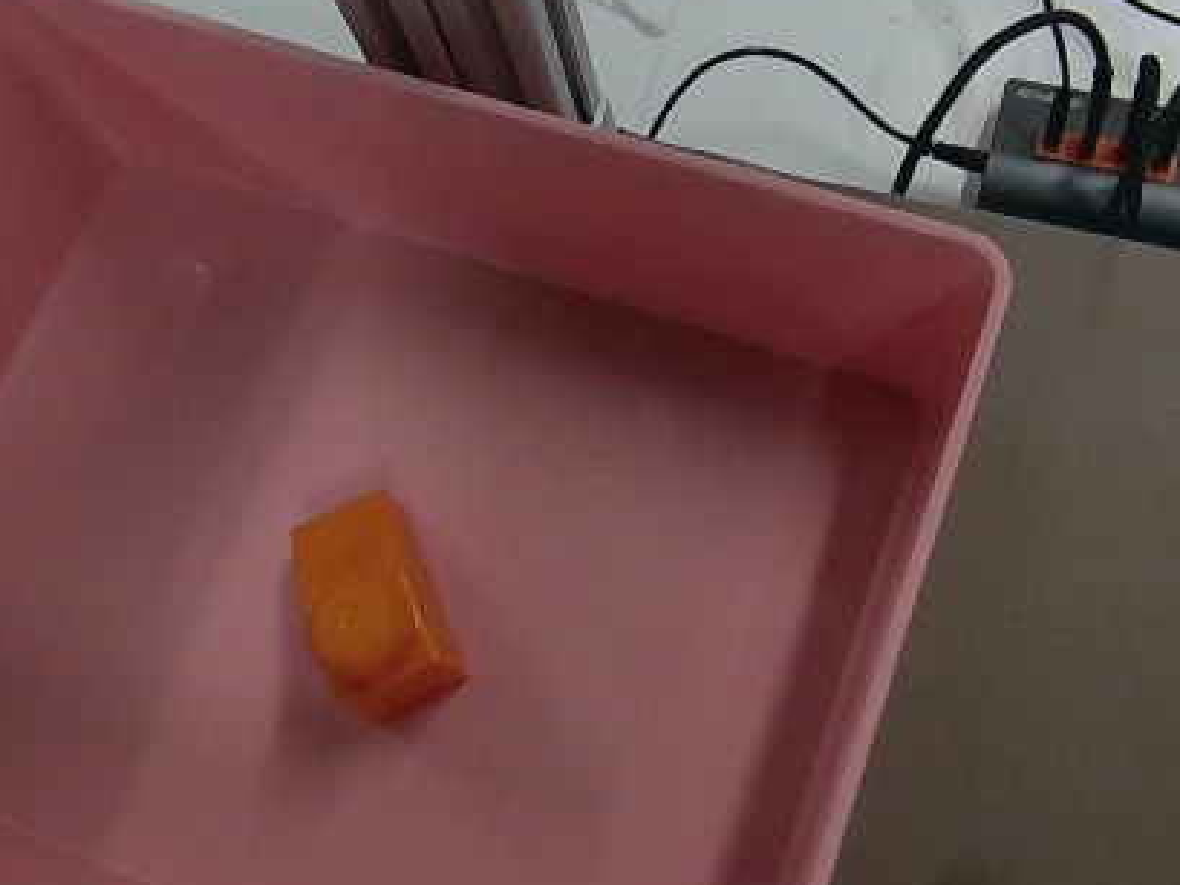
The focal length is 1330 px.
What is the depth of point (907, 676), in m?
0.408
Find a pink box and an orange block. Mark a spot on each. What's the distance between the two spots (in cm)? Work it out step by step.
Pink box: at (165, 283), depth ~ 46.1 cm
Orange block: at (376, 635), depth ~ 35.9 cm
Difference across the image ~ 14.4 cm
Depth difference = 46.1 - 35.9 = 10.2 cm
Straight-line distance = sqrt(difference across the image**2 + depth difference**2) = sqrt(14.4**2 + 10.2**2) = 17.6 cm
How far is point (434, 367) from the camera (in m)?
0.445
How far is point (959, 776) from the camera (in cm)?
39.8
